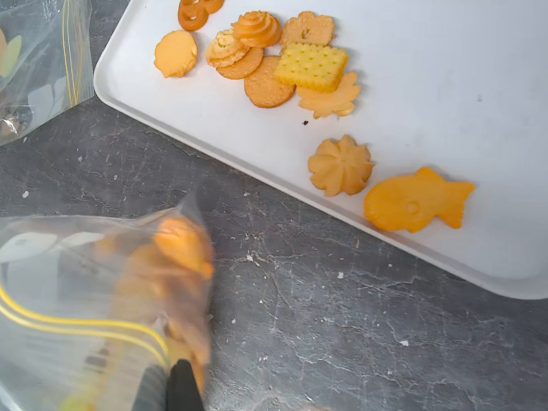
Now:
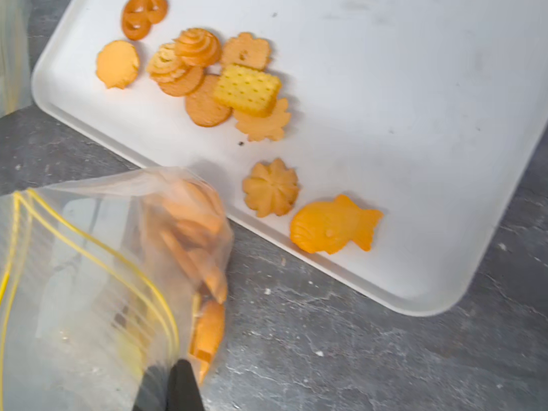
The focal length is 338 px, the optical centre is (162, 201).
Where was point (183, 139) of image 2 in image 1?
[243, 122]
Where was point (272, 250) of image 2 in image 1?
[344, 231]
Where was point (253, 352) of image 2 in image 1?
[326, 340]
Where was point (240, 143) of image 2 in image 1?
[304, 122]
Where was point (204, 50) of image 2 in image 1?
[264, 31]
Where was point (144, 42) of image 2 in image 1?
[201, 31]
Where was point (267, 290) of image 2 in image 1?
[340, 274]
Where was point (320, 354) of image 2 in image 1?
[405, 343]
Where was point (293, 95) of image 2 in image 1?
[362, 69]
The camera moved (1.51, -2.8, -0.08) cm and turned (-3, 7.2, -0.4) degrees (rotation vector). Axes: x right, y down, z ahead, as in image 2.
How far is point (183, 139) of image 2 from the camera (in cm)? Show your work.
In image 1: (243, 122)
Lens distortion: small, but non-square pixels can throw off triangulation
Depth by eye ~ 29.7 cm
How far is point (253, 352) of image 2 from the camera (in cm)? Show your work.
In image 1: (326, 340)
Lens distortion: small, but non-square pixels can throw off triangulation
Depth by eye ~ 26.0 cm
